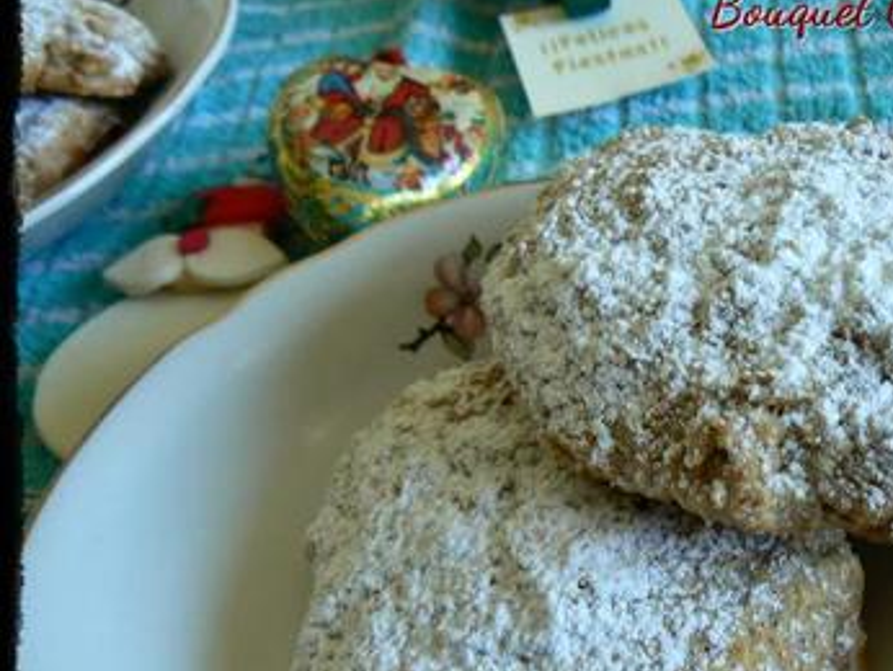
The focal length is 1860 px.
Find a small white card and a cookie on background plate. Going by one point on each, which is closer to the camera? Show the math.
Small white card: at (605, 50), depth ≈ 39.5 cm
Cookie on background plate: at (809, 329), depth ≈ 26.9 cm
Depths: 26.9 < 39.5
Closer: cookie on background plate
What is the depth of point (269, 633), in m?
0.304
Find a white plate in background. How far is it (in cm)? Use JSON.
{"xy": [187, 52], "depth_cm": 39.0}
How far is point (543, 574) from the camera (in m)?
0.275
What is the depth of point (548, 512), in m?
0.281
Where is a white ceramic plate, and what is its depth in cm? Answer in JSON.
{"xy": [236, 574], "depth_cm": 30.9}
